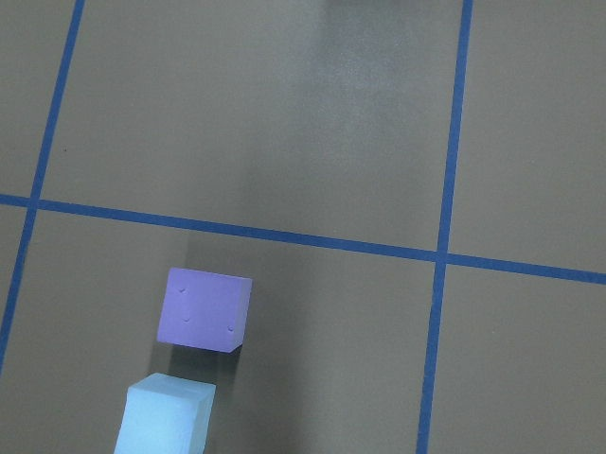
> Camera-to-blue block at <166, 427> range? Measure in metres.
0.339 m
> Camera-to-purple block at <204, 310> range? Measure in metres.
0.353 m
> Camera-to-spot at <197, 144> range? Measure in metres.
0.434 m
> Camera-to-spot at <81, 216> range? Measure in metres.
0.428 m
> Camera-to-spot at <100, 404> range? Measure in metres.
0.404 m
> Camera-to-spot at <586, 272> range? Measure in metres.
0.404 m
> Tell me how far into the scene the spot at <130, 297> sits, measured from the camera. Measure in metres.
0.416 m
